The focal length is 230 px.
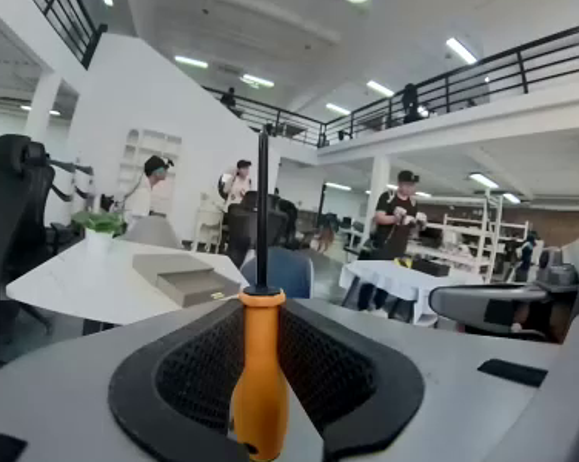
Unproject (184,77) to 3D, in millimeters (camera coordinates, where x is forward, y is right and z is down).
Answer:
(3320, -1857, -2721)

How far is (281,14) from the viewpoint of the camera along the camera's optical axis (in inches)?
169.37

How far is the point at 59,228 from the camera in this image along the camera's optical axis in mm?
1088

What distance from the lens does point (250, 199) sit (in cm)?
186.6

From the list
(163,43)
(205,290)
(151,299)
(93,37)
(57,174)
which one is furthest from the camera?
(163,43)

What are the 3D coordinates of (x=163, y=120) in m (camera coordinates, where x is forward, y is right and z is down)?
(3.275, -2.106, -1.821)

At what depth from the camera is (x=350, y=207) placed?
26.215 feet

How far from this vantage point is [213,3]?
392.2cm

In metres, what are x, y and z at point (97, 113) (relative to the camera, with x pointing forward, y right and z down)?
(2.774, -3.187, -1.874)

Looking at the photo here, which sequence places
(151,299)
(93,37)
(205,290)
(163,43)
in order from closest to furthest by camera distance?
1. (151,299)
2. (205,290)
3. (93,37)
4. (163,43)

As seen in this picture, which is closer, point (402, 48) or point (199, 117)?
point (199, 117)

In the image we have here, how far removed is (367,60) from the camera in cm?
509.2

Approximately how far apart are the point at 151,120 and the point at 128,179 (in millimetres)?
1077

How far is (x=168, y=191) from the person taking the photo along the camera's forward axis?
3.472 m

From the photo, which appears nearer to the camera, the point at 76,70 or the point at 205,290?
the point at 205,290

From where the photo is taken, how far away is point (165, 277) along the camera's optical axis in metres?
0.665

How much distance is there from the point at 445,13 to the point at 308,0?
318.1cm

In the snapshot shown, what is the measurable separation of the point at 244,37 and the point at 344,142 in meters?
4.297

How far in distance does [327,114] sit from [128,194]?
8.338 metres

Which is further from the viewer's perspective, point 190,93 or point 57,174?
point 190,93

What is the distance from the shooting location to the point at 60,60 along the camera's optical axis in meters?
1.768

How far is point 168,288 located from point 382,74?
302.45 inches

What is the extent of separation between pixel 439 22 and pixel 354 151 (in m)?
3.692
